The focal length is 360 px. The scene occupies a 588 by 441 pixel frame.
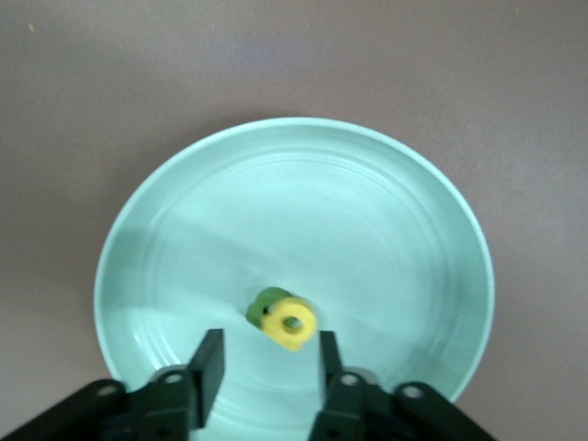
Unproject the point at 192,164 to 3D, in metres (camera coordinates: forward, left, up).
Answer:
(0.160, 0.047, 0.026)

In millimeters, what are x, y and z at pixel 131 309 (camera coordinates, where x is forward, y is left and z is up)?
(183, 85, -45)

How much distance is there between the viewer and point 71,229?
0.186 m

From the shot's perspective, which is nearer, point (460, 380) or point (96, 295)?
point (96, 295)

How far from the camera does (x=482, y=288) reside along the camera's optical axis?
0.587ft

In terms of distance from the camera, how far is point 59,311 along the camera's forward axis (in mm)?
198

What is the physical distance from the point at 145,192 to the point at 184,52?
0.226ft

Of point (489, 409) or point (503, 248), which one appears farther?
point (489, 409)

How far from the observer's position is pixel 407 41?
6.71 inches

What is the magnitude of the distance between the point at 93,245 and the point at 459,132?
202 mm

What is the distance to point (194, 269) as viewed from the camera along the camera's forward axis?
18.9 cm

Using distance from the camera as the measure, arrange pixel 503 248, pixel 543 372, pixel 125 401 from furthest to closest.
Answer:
pixel 543 372
pixel 503 248
pixel 125 401

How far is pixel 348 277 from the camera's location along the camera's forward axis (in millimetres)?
196

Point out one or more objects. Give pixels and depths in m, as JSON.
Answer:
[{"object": "pale green plate", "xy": [367, 230], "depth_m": 0.188}]

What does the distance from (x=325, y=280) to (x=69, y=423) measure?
129 millimetres

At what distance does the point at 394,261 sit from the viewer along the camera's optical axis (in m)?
0.193

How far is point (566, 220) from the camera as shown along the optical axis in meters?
0.198

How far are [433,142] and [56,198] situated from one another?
0.646ft
